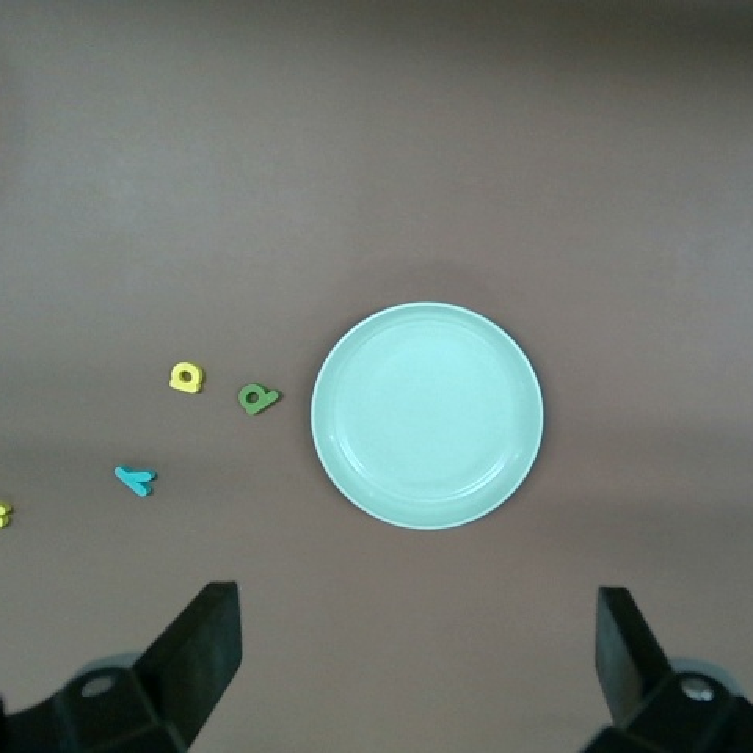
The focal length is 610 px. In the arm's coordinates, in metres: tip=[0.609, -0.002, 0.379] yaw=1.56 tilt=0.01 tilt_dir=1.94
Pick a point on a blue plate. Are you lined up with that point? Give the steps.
Blue plate: at (425, 414)
Spot straight below the gripper: (443, 398)
Gap right in the picture ≈ -0.016 m
Gap up in the picture ≈ -0.014 m
Picture right, in the arm's axes = (cos(yaw), sin(yaw)) = (cos(1.56), sin(1.56)) = (0.011, 1.000)
Picture up, in the arm's axes = (-sin(yaw), cos(yaw)) = (-1.000, 0.011)
Move = gap right × picture right + gap up × picture up = -0.016 × (0.011, 1.000) + (-0.014) × (-1.000, 0.011) = (0.014, -0.016) m
Goal = tip + move = (0.609, -0.002) + (0.014, -0.016) = (0.623, -0.018) m
Distance to move = √(0.014² + (-0.016)²) = 0.021 m
Lined up (within 0.02 m)? 0.021 ≥ 0.02, so no
